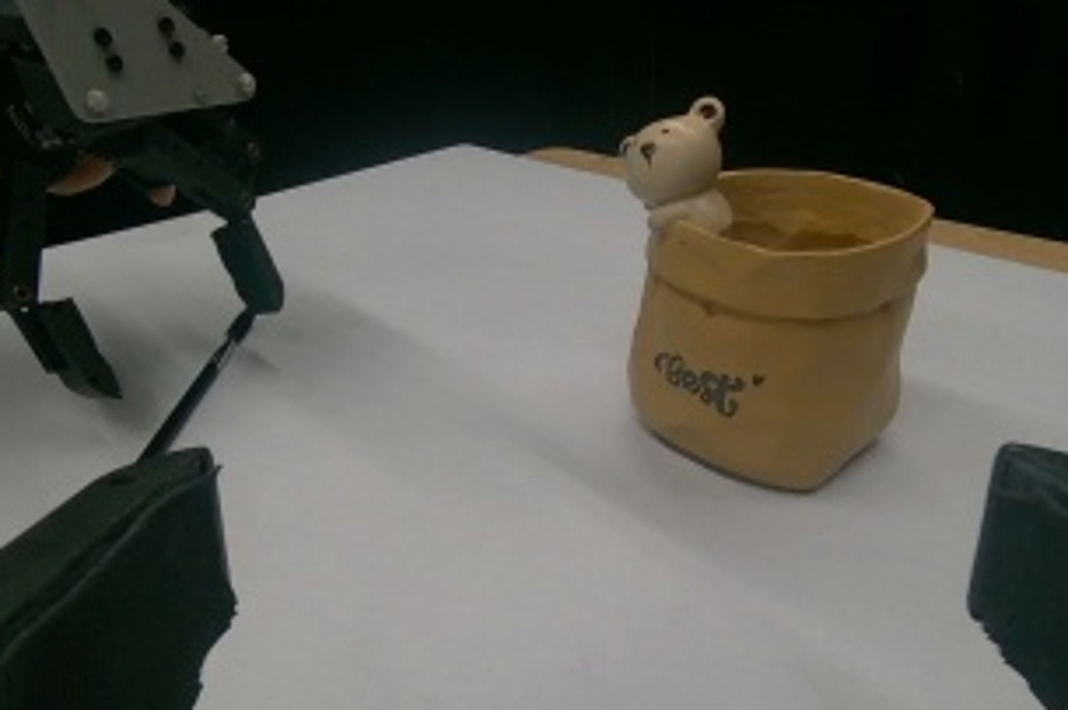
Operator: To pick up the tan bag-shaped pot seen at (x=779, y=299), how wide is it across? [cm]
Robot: 7 centimetres
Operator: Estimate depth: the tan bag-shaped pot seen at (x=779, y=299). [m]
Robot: 0.20 metres
